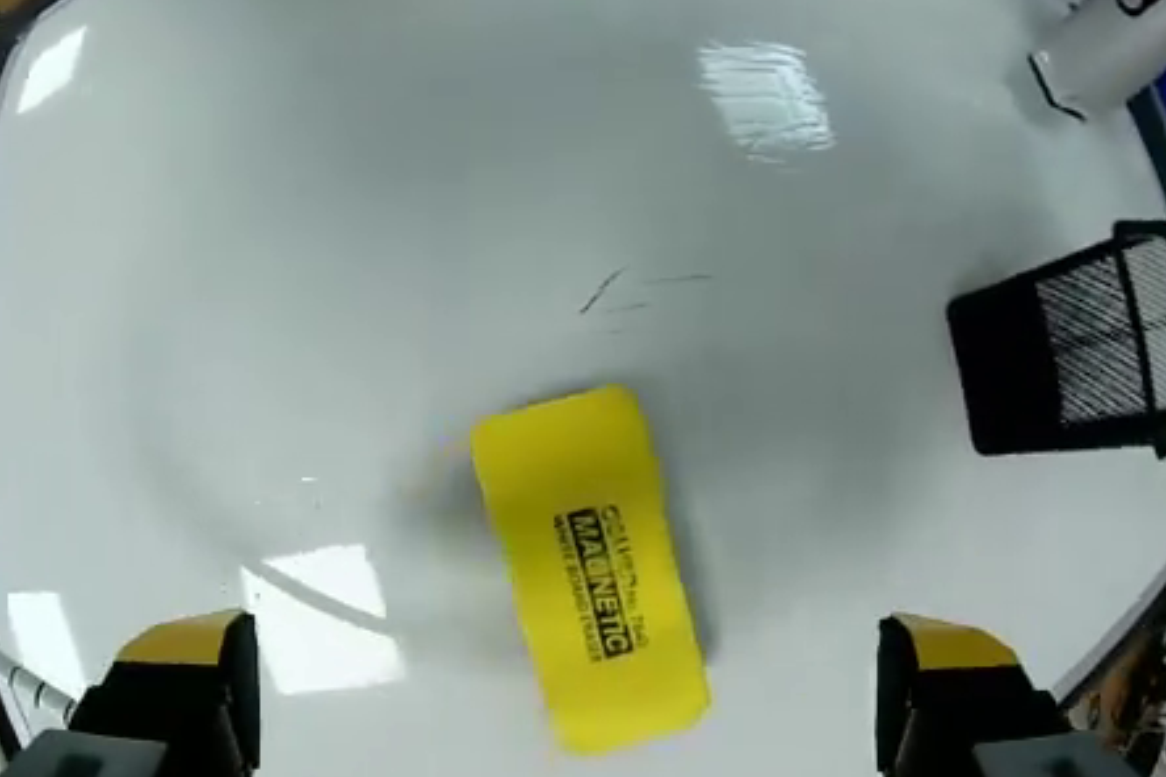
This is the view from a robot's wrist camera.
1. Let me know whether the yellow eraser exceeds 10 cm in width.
No
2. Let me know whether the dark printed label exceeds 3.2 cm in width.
No
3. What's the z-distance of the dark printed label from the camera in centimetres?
14.9 cm
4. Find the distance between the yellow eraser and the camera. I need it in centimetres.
15.1 cm
